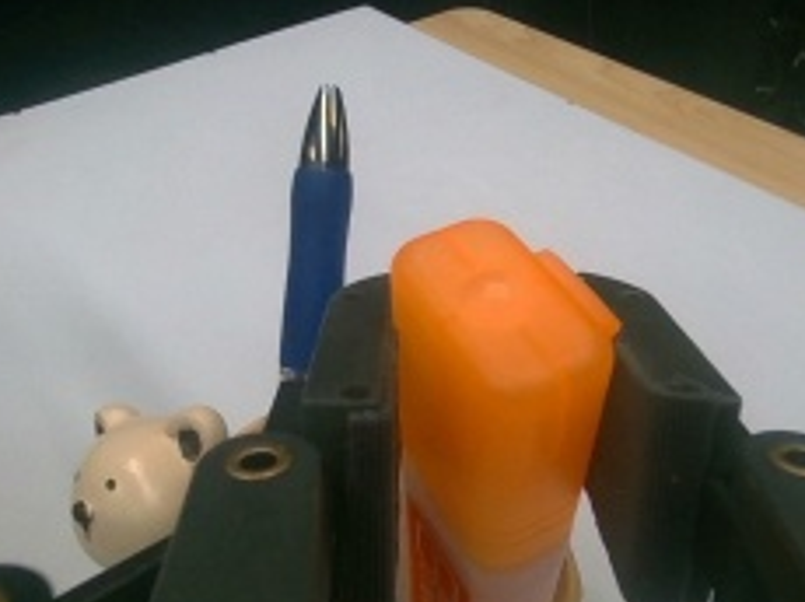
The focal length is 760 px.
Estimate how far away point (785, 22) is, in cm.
157.4
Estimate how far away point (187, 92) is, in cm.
44.9
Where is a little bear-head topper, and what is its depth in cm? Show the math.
Location: (131, 488)
Endpoints: (89, 553), (164, 419)
Size in the image = sqrt((164 - 89)^2 + (553 - 419)^2) = 154 px
Real size: about 2.3 cm
Distance from the camera = focal length * real size / size in the image = 760 * 2.3 / 154 = 11.4 cm
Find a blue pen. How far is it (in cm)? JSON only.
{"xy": [320, 176], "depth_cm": 14.0}
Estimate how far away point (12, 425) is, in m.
0.26
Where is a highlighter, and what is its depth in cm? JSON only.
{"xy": [505, 327], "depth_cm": 7.3}
